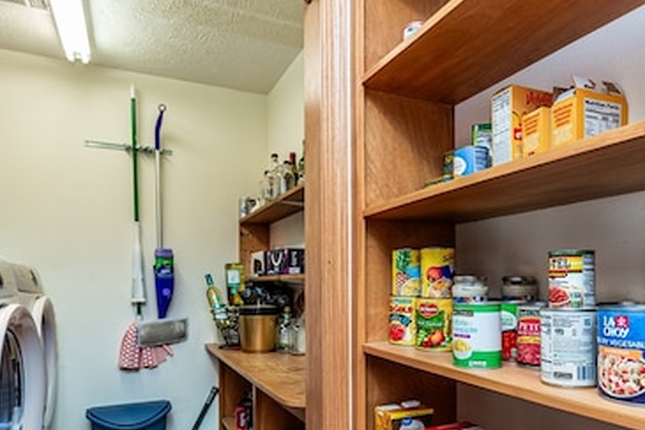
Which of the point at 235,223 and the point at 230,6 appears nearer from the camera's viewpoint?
the point at 230,6

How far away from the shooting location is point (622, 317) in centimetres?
53

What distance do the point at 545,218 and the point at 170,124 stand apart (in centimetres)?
235

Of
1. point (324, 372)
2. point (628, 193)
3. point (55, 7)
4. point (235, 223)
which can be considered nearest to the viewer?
point (628, 193)

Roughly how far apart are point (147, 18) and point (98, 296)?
1.43 metres

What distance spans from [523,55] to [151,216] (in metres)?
2.25

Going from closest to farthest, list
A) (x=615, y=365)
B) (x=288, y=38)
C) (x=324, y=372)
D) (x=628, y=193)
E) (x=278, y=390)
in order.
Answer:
1. (x=615, y=365)
2. (x=628, y=193)
3. (x=324, y=372)
4. (x=278, y=390)
5. (x=288, y=38)

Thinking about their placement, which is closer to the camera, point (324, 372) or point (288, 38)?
point (324, 372)

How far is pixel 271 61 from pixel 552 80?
6.22ft

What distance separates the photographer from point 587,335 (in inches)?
24.0

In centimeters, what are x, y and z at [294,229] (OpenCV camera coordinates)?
(-14, 9, 249)

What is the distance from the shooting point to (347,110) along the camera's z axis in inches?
44.2

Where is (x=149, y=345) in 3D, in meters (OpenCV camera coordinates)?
(-0.95, 0.74, 2.55)

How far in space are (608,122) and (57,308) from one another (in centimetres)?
262

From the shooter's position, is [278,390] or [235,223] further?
[235,223]

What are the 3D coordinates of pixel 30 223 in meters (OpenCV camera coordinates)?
(-1.50, 0.06, 2.49)

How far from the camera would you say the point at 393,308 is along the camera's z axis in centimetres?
104

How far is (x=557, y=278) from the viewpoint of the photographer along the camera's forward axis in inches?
27.0

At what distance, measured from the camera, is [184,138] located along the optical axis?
2.81 m

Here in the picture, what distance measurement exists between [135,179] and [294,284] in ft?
3.49

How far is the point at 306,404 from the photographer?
119cm

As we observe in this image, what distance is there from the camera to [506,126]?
81 cm

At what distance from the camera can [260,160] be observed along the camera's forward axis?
9.75 feet
